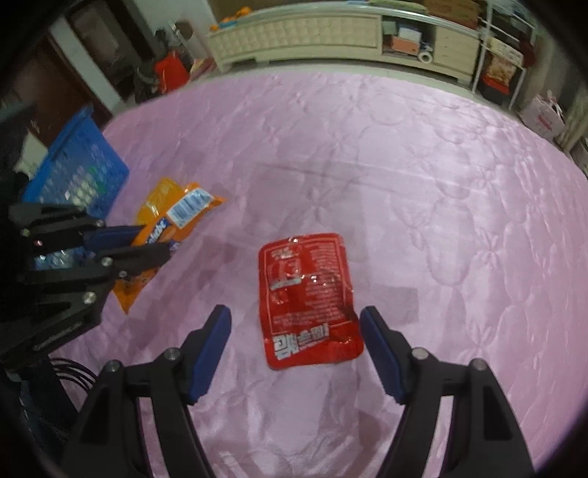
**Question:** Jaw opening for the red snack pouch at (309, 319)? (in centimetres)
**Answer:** 6.1

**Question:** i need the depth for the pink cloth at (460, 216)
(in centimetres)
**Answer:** 14.4

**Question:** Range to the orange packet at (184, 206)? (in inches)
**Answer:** 6.0

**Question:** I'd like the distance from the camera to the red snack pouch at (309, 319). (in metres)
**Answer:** 0.134

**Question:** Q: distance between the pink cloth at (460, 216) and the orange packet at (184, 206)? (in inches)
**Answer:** 8.5

